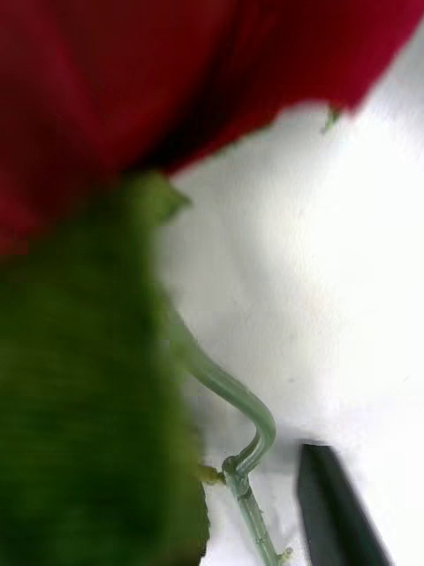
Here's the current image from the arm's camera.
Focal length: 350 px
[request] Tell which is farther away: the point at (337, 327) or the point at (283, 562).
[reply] The farther one is the point at (283, 562).
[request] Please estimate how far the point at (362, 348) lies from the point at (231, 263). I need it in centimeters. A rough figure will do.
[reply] roughly 4 cm
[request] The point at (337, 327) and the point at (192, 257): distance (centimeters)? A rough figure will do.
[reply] approx 4 cm
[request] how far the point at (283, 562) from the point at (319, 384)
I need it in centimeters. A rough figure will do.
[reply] Straight line: 9 cm.
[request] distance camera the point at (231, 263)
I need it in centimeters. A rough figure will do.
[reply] Around 8 cm.
